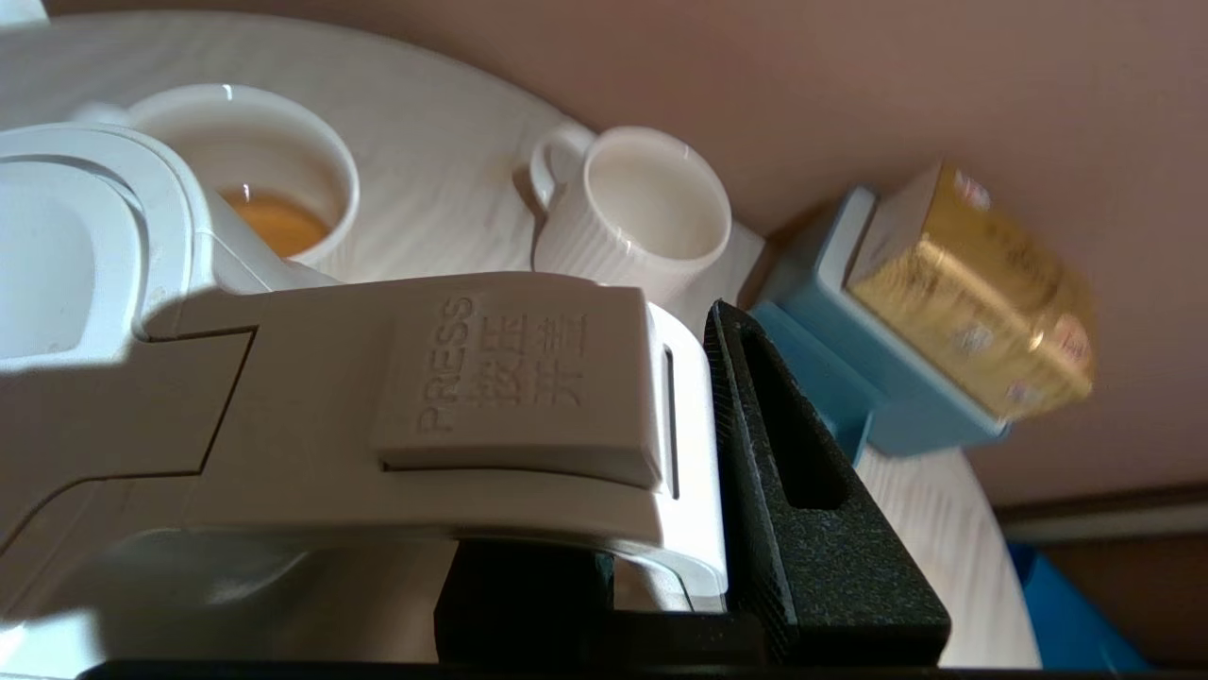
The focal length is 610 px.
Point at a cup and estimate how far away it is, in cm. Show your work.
Location: (627, 178)
Endpoints: (532, 183), (729, 236)
Size in the image = sqrt((729 - 532)^2 + (236 - 183)^2) = 204 px
Physical size ≈ 13.1 cm
Distance = focal length * physical size / size in the image = 610 * 13.1 / 204 = 39.2 cm
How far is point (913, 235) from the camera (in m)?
0.350
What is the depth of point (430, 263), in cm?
37.0
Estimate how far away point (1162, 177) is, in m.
0.364
